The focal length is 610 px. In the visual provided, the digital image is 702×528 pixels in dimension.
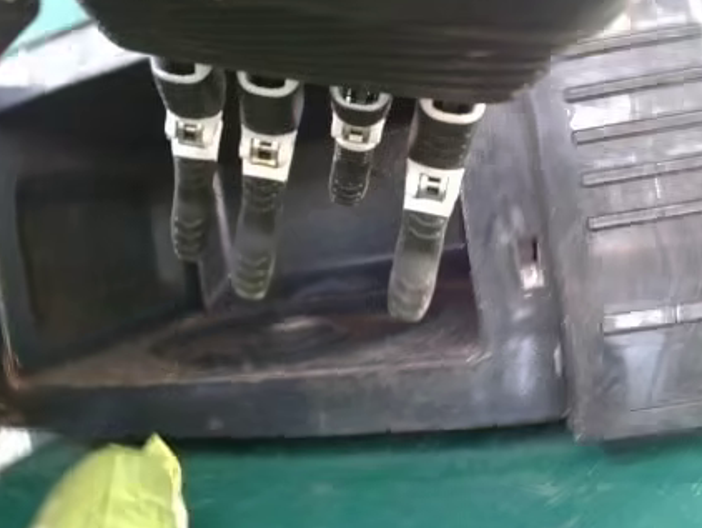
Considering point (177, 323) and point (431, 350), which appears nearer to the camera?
point (431, 350)

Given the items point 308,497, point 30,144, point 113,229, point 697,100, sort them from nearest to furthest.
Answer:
point 697,100 → point 308,497 → point 30,144 → point 113,229

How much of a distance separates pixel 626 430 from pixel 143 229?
459 millimetres

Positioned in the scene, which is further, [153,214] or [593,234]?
[153,214]

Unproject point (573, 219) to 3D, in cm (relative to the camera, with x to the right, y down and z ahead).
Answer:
(9.0, -1.7, 23.9)

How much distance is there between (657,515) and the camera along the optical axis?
0.20m

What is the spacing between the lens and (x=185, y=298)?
595 millimetres

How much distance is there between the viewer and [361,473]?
28.7cm

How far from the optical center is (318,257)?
2.005 ft

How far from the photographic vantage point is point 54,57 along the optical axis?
321 mm

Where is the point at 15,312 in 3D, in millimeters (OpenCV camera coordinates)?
(-222, 36, 367)

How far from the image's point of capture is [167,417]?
0.33m

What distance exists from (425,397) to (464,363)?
0.03m

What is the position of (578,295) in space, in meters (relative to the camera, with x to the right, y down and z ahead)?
(0.093, 0.014, 0.242)

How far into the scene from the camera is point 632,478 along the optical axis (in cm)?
23.0

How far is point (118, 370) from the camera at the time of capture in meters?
0.38

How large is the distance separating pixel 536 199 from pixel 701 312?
3.50 inches

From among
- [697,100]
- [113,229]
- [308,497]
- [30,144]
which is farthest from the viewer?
[113,229]

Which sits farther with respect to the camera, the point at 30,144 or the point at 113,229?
the point at 113,229

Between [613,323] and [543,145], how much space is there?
3.09 inches

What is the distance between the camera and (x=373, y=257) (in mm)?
597

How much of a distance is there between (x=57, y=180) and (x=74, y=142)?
0.03 meters

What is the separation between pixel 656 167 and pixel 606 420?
0.350 ft
